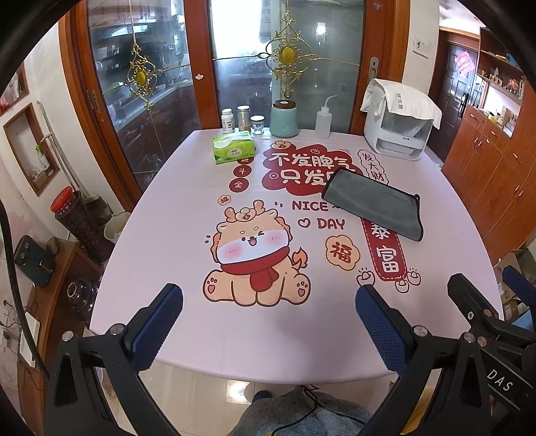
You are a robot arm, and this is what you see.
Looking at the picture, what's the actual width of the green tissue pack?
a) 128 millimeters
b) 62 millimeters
a)
